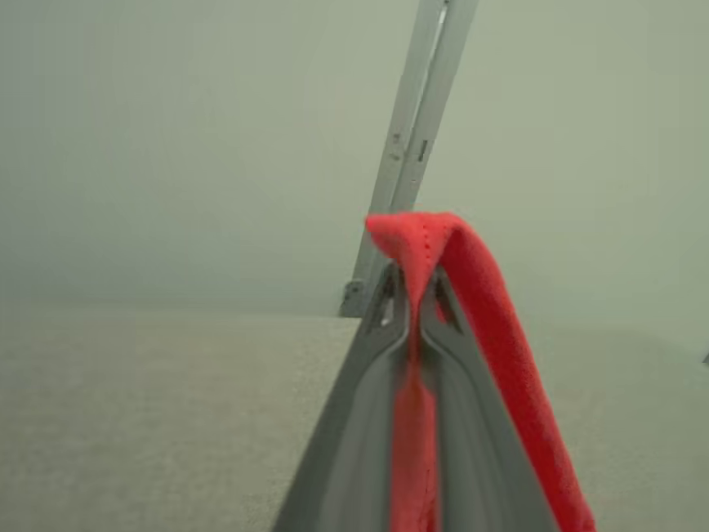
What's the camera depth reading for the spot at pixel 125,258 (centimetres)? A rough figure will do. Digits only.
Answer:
64
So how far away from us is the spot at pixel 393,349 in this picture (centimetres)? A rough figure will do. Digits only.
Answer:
8
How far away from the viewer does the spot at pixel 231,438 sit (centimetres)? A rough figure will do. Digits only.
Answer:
28
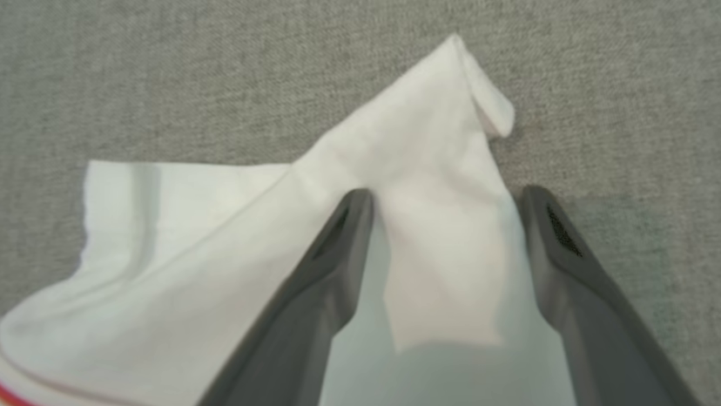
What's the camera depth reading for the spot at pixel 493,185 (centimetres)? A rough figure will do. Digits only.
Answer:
10
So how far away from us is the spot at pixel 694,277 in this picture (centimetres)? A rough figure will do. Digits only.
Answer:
8
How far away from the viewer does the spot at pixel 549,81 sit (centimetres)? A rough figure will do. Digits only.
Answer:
10
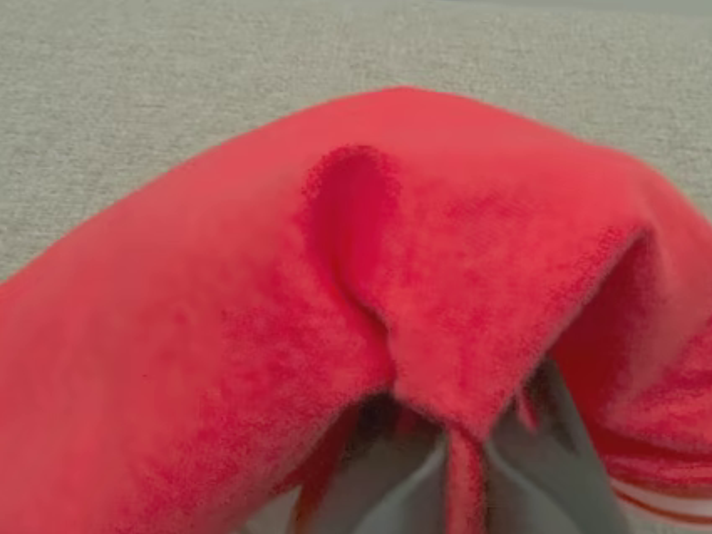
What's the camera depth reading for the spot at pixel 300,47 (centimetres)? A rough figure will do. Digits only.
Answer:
34
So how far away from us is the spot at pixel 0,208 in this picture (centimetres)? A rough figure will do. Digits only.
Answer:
28
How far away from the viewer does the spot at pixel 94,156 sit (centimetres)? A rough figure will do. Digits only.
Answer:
29
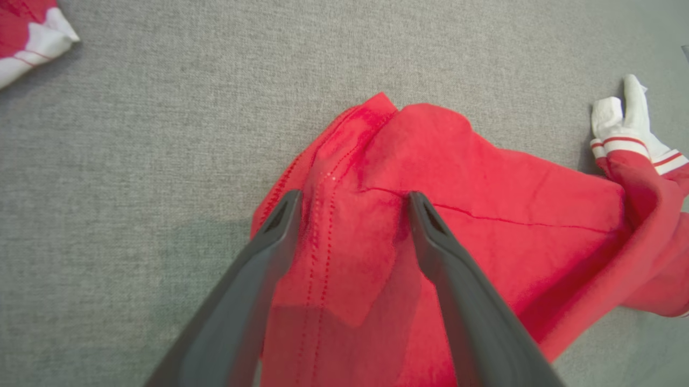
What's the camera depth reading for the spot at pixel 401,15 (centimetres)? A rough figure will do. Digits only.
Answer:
17
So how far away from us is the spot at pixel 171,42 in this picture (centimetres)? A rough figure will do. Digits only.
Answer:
12
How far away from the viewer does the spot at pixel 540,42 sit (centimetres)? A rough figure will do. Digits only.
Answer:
21
